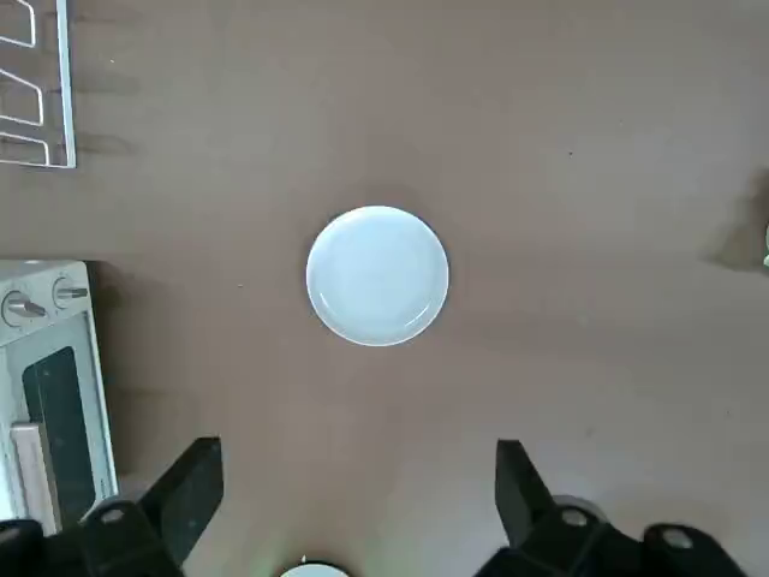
<question>Tell me the distance from the viewpoint to the flat grey plate.
[A] 2.34 metres [B] 0.62 metres [C] 1.20 metres</question>
<answer>[B]</answer>
<question>Not the length, the width: how wide is the flat grey plate?
[A] 0.19 metres [B] 0.38 metres</question>
<answer>[A]</answer>
